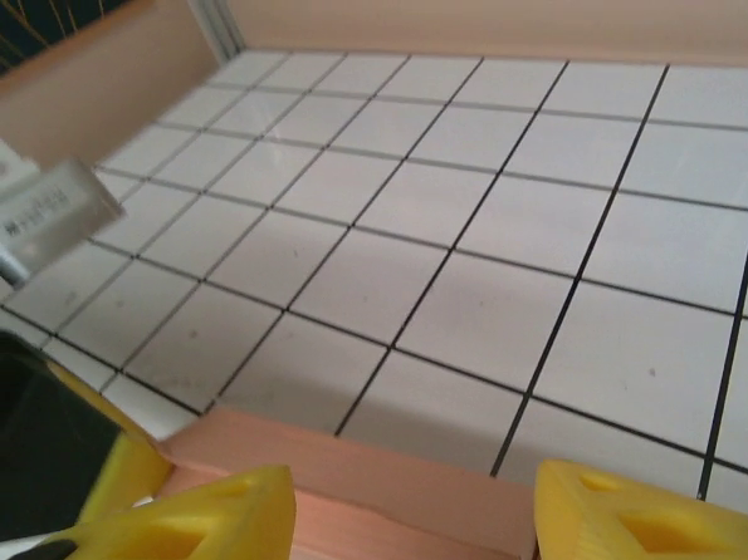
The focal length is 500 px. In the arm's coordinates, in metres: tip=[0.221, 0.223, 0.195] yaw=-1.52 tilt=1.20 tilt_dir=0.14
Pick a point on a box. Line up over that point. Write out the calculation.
Box: at (395, 527)
Going straight down, the gripper lands: below the image
Offset right in the image: about -0.022 m
Offset up in the image: about 0.019 m
Image right, in the arm's axes = (cos(yaw), sin(yaw)) = (cos(-1.52), sin(-1.52)) = (0.051, -0.999)
Image up, in the arm's axes = (-sin(yaw), cos(yaw)) = (0.999, 0.051)
Move = offset right * image right + offset up * image up = -0.022 * (0.051, -0.999) + 0.019 * (0.999, 0.051) = (0.018, 0.023) m
New position = tip + move = (0.221, 0.223) + (0.018, 0.023) = (0.239, 0.246) m
Distance to move = sqrt(0.018^2 + 0.023^2) = 0.029 m
Lined up already (within 0.02 m)? 0.029 >= 0.02, so no
